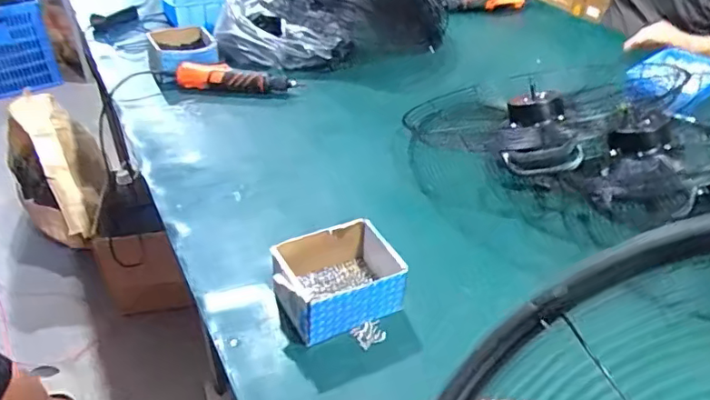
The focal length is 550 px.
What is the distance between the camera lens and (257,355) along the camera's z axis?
2.058ft

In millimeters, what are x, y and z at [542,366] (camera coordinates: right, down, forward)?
(123, 109, 362)

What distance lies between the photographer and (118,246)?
1350 millimetres

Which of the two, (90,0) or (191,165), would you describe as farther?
(90,0)

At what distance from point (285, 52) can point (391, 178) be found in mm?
469

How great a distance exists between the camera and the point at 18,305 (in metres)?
1.605

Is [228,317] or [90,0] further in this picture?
[90,0]

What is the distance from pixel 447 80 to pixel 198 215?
604mm

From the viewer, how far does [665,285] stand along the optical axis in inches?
13.34

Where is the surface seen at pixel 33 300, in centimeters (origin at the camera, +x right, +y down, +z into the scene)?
(-96.0, 29.9, 165.2)

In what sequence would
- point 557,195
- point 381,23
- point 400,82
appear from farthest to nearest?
point 381,23, point 400,82, point 557,195

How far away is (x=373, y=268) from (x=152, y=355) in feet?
4.358

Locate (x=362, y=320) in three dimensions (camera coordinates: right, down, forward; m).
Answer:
(0.009, 0.141, 0.650)

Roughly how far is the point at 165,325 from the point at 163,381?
7.84 inches

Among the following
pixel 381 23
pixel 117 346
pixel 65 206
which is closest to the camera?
pixel 381 23

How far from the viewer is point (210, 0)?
141.0 centimetres

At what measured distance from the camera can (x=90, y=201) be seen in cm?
155.4

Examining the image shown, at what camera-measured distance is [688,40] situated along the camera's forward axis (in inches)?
49.93

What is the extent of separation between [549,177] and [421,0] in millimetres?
651

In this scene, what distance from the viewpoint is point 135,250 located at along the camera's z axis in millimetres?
1331

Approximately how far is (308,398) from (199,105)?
0.680 metres

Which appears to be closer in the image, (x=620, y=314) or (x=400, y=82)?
(x=620, y=314)

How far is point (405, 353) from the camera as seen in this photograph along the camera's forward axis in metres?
0.629
